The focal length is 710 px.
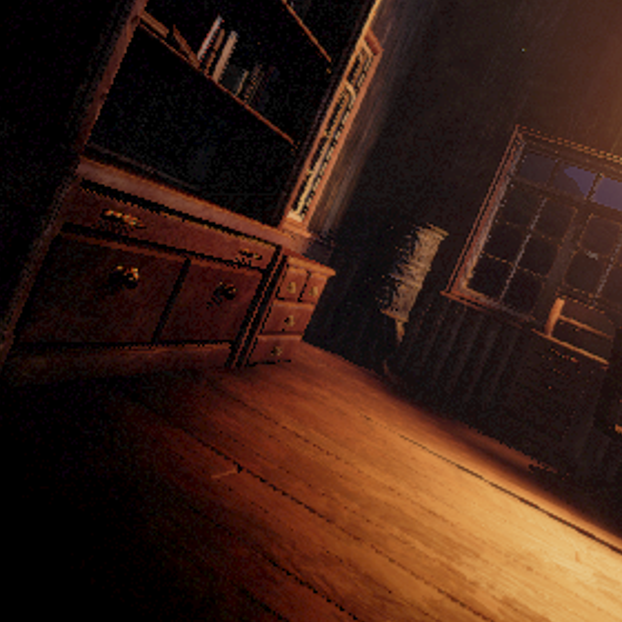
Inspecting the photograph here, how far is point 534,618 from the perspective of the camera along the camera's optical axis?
2.54m

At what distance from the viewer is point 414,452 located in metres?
4.03

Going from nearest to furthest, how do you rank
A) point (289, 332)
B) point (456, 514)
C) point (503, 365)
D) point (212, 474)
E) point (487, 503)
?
point (212, 474)
point (456, 514)
point (487, 503)
point (289, 332)
point (503, 365)

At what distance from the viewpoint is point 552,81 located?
6.35m

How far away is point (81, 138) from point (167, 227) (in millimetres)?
691

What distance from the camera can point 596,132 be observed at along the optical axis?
6244 millimetres

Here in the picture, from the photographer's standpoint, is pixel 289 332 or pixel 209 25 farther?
pixel 289 332

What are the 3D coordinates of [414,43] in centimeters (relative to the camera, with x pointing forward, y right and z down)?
(653, 95, -254)

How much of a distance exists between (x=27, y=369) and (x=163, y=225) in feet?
2.45

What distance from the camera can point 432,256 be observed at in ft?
20.3

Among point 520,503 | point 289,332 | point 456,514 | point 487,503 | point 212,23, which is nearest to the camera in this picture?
point 212,23

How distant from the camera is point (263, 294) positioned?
155 inches

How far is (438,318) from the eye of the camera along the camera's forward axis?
21.5 ft

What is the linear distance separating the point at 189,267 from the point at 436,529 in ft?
4.68

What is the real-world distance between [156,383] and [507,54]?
4959 millimetres

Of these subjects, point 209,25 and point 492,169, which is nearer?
point 209,25

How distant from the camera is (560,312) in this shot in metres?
6.18

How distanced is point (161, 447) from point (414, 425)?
2.59 metres

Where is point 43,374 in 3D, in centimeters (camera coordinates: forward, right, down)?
(244, -94, 21)

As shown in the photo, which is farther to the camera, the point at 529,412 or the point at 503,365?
the point at 503,365

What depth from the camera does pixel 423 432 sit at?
4.66 metres

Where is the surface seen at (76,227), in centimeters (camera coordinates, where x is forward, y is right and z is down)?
(227, -78, -28)

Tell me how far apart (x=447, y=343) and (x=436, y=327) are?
0.53 ft
